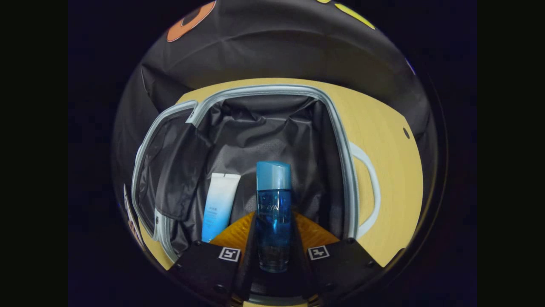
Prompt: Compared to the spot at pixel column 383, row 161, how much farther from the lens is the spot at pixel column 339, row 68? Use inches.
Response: 3.8 inches

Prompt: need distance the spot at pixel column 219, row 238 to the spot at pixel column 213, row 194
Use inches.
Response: 3.3 inches

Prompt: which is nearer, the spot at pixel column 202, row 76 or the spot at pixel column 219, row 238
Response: the spot at pixel column 219, row 238

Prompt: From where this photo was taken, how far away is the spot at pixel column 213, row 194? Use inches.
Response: 6.1 inches

